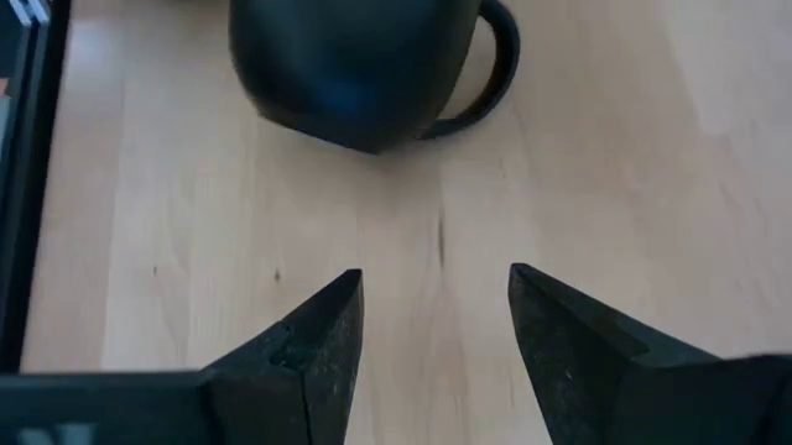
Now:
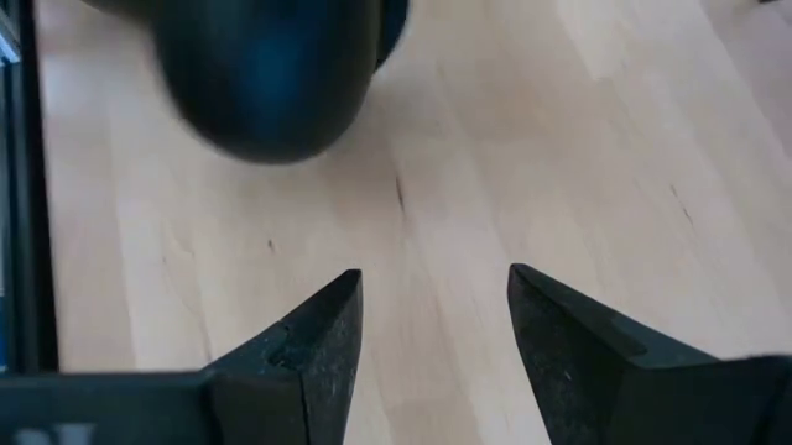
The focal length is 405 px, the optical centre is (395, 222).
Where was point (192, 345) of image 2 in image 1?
hidden
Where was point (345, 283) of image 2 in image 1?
on the gripper
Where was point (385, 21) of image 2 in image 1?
moved
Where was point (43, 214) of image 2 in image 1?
[34, 202]
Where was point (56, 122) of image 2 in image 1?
[70, 101]
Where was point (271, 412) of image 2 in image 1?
on the gripper
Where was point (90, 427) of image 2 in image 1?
on the gripper
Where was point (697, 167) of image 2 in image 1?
out of view
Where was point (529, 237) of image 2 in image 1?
hidden
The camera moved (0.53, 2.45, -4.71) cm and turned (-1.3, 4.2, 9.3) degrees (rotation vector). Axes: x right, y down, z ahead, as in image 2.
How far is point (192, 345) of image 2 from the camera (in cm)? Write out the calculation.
Match in image 1: hidden, so can't triangulate
Estimated depth ≈ 24.1 cm
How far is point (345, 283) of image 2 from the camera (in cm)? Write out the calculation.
Match in image 1: it moves with the camera, so can't triangulate
Estimated depth ≈ 9.5 cm
